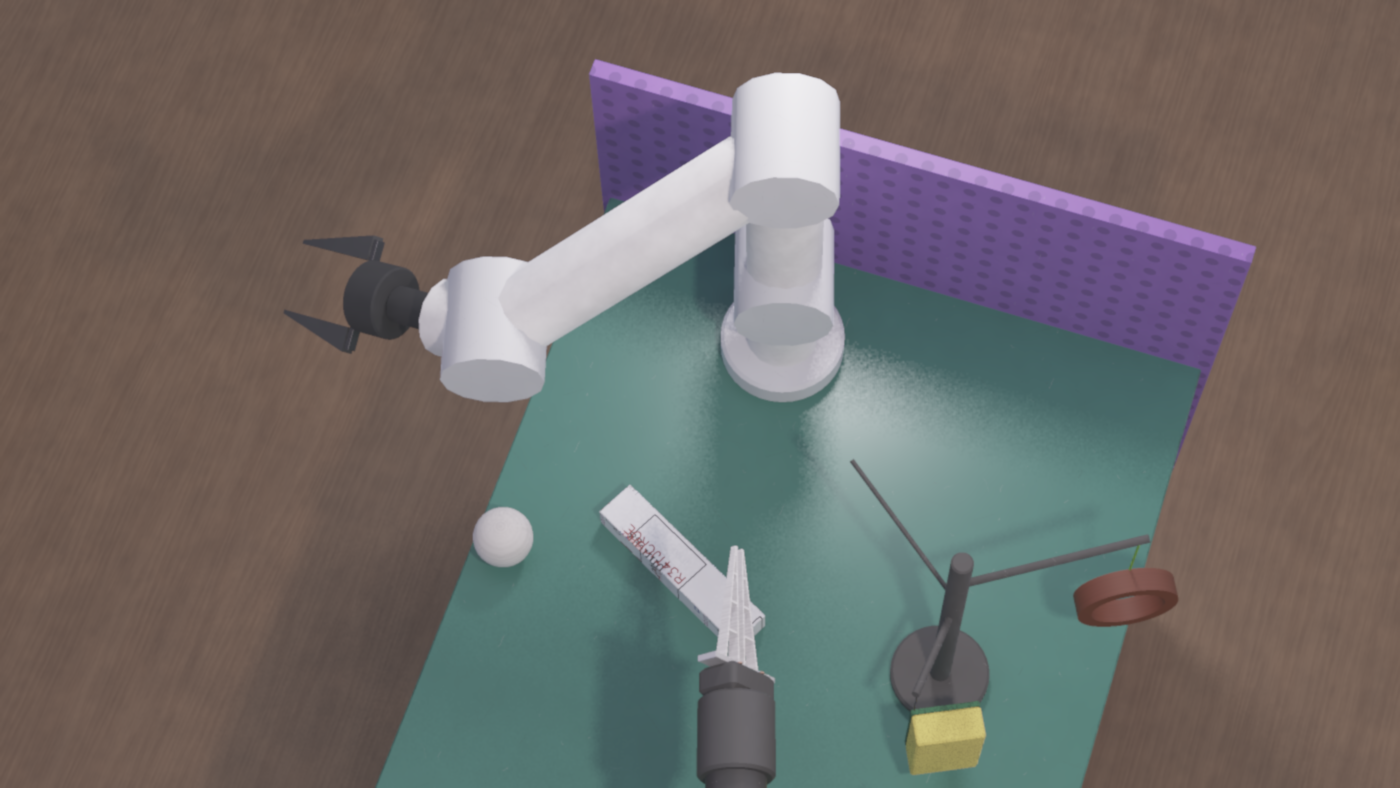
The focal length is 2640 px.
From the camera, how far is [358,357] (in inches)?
155.23

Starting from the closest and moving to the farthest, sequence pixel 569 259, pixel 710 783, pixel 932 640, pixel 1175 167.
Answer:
pixel 710 783 < pixel 569 259 < pixel 932 640 < pixel 1175 167

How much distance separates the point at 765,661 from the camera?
114.51 inches

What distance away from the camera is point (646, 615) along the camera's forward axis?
293.3 centimetres

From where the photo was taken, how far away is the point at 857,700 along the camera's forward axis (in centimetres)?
288.8

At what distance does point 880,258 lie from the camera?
306.2cm

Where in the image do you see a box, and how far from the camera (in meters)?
(671, 558), 2.923 meters

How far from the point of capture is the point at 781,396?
3019 mm

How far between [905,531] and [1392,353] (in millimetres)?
1493

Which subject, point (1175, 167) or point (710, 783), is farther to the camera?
point (1175, 167)

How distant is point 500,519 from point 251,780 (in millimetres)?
953

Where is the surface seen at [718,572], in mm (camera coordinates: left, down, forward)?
(-20, 197, 2915)

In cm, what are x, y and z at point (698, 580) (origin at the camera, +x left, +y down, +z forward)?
(0.2, 20.6, 291.2)

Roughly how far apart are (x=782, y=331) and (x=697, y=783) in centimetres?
50.0

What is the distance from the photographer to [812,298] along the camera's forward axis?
9.314 ft

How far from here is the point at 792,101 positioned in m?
2.61

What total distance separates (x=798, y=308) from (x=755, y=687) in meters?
0.51

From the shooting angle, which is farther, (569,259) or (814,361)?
(814,361)
